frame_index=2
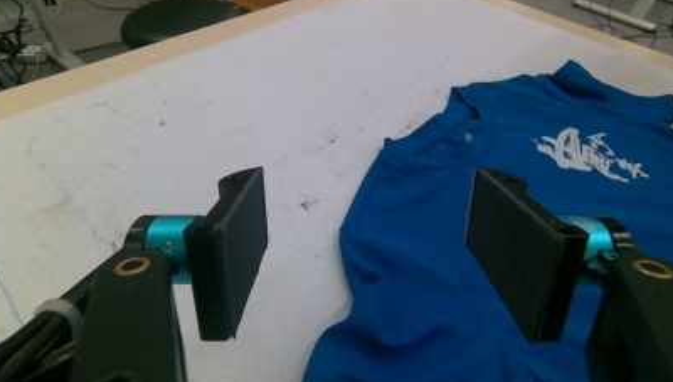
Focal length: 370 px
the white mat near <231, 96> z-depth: 354 mm
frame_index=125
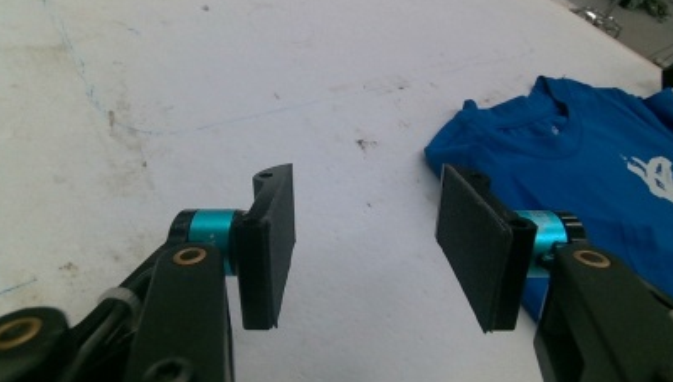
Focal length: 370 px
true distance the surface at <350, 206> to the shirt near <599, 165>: 209 mm
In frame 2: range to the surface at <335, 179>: 290 mm
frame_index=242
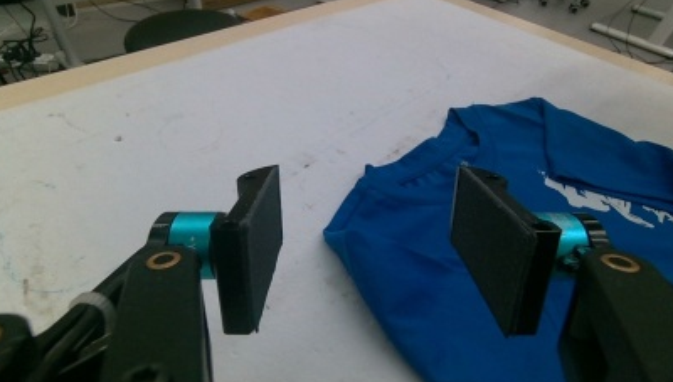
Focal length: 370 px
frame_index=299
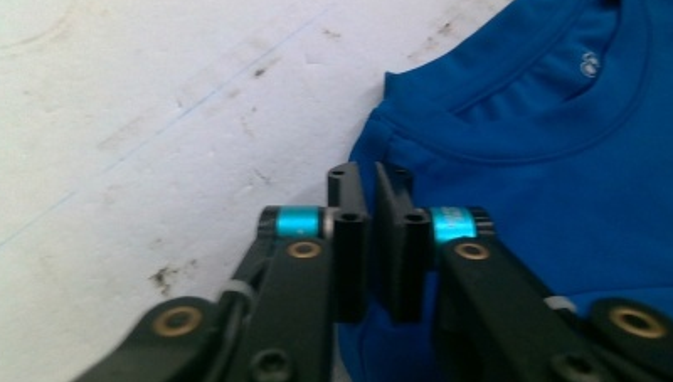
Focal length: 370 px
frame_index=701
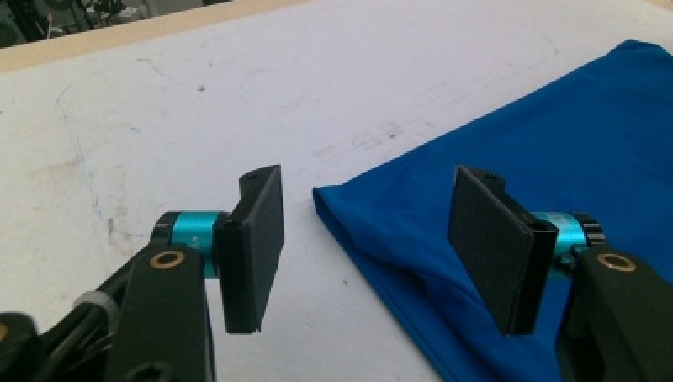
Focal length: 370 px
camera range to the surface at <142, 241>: 193 mm
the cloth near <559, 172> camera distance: 238 mm
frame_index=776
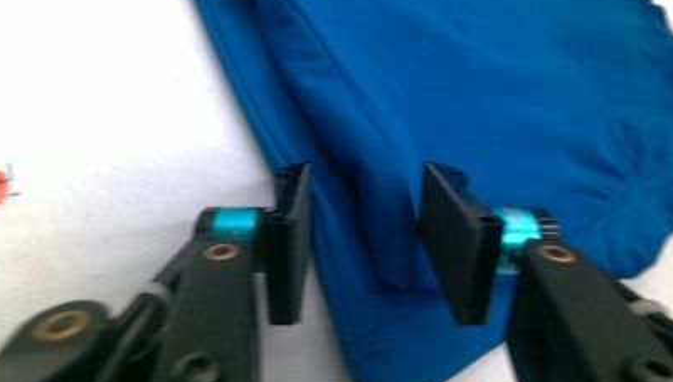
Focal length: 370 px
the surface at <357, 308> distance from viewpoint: 94 mm
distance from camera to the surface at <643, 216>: 176 mm
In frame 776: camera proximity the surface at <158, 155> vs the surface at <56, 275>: the surface at <56, 275>
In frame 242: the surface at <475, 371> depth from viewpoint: 180 mm
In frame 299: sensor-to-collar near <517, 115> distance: 128 mm
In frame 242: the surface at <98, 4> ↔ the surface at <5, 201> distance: 2329 mm
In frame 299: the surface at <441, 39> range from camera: 144 mm
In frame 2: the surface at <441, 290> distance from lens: 226 mm
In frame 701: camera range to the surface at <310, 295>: 180 mm
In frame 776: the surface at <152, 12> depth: 127 mm
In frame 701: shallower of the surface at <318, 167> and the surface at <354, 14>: the surface at <318, 167>
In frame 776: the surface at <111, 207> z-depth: 95 mm
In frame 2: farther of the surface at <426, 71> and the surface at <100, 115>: the surface at <426, 71>
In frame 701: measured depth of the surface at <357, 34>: 349 mm
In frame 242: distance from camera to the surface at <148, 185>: 253 mm
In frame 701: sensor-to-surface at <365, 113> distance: 272 mm
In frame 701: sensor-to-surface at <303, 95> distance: 282 mm
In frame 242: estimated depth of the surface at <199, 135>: 295 mm
